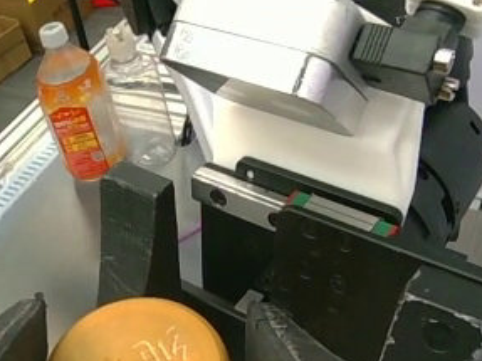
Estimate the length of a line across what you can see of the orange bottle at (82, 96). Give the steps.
Physical size ≈ 8.1 cm
Endpoints: (43, 112), (106, 88)
Size in the image = sqrt((106 - 43)^2 + (112 - 88)^2) = 67 px
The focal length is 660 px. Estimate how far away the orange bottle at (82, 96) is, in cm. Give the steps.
Distance = focal length * physical size / size in the image = 660 * 8.1 / 67 = 79.8 cm
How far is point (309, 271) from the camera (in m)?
0.18
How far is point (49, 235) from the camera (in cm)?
82.3
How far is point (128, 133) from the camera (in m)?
0.90
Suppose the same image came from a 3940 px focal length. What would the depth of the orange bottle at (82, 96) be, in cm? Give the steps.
Distance = focal length * physical size / size in the image = 3940 * 8.1 / 67 = 476.3 cm
